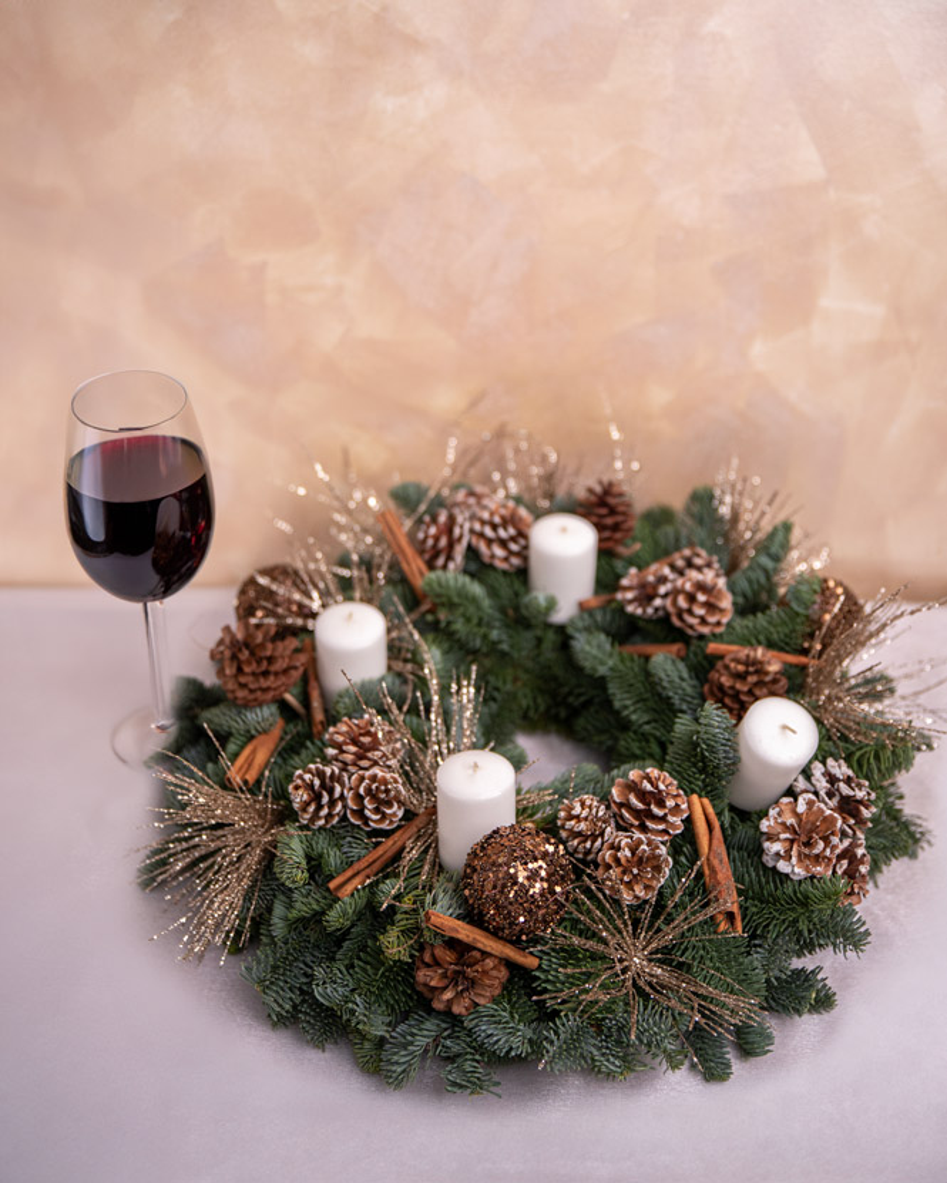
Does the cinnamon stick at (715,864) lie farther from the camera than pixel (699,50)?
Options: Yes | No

No

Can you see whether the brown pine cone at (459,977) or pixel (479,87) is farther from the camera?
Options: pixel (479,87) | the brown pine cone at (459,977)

pixel (479,87)

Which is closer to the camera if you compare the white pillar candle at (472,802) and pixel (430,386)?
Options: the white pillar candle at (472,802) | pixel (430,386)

the white pillar candle at (472,802)

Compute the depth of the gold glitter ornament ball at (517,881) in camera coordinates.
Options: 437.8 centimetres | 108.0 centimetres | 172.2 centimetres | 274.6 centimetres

108.0 centimetres

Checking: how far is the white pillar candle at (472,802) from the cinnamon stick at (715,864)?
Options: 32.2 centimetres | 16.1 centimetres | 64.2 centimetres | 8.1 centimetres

16.1 centimetres

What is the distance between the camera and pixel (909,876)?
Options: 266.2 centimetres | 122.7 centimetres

122.7 centimetres

